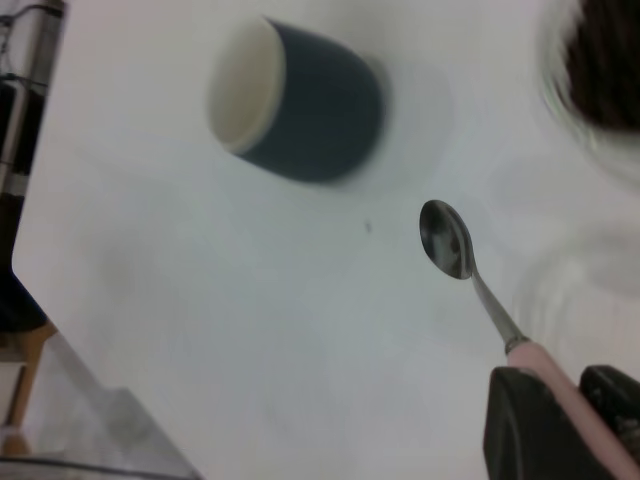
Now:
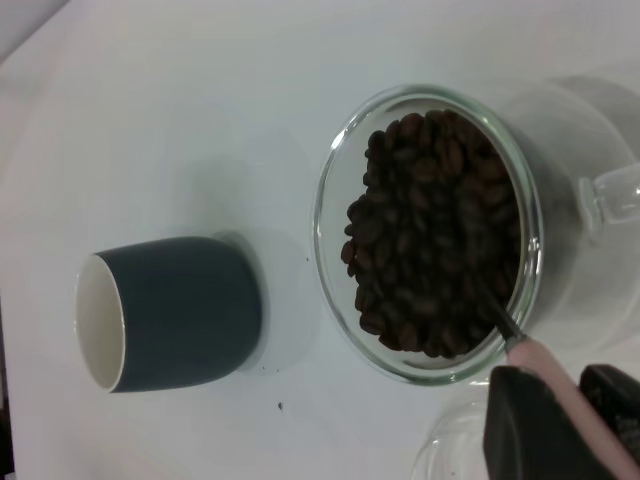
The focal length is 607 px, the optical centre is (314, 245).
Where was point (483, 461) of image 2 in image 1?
[575, 291]
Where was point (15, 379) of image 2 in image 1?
[44, 163]
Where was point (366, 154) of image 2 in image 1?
out of view
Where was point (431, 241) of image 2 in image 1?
out of view
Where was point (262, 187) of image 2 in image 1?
[423, 15]
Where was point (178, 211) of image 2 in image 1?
[311, 25]
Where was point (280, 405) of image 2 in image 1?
[364, 222]
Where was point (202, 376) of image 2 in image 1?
[309, 169]
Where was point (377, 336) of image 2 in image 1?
[580, 120]
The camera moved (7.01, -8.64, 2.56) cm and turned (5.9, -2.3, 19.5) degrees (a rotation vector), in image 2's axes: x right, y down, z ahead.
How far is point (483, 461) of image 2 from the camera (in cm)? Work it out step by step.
Same point in image 1: (575, 291)
Lens distortion: small
With the camera's turn undone = (575, 291) rotated by (-5.9, 2.3, -19.5) degrees = (617, 258)
Disparity in y = 258 - 461 = -203 px
Pixels from centre = 258 - 245 = 13 px
Depth = (focal length * move down - pixels from centre * move ahead) / disparity = (607 * (-8.64) - 13 * 2.56) / (-203) = (-5244.48 - 33.28) / (-203) = -5277.76 / (-203) = 26.0 cm
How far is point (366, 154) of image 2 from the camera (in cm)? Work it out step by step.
Same point in image 1: out of view, so can't triangulate
Depth by eye ~ 20.9 cm
